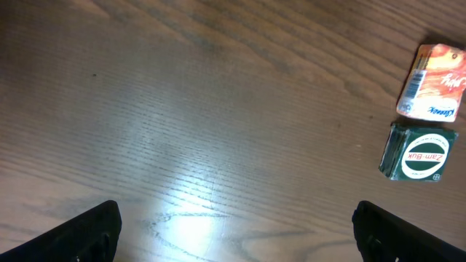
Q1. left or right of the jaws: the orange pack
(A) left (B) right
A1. B

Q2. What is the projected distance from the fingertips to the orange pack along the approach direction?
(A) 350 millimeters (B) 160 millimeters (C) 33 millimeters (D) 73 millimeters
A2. B

